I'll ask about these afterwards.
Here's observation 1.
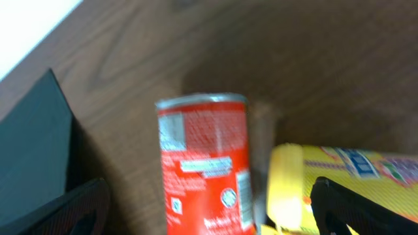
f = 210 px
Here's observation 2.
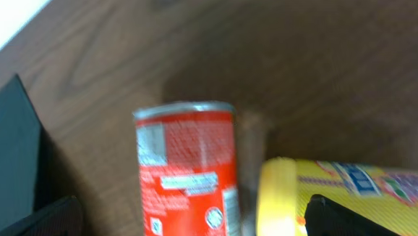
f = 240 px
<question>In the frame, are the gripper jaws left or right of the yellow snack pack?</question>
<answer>left</answer>
